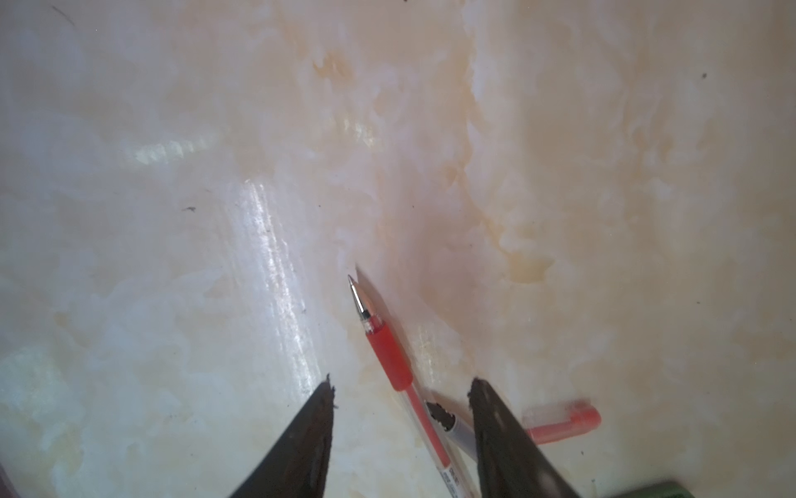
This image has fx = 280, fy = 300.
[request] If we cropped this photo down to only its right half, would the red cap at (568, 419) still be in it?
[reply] Yes
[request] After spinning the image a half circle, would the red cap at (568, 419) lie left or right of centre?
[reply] Left
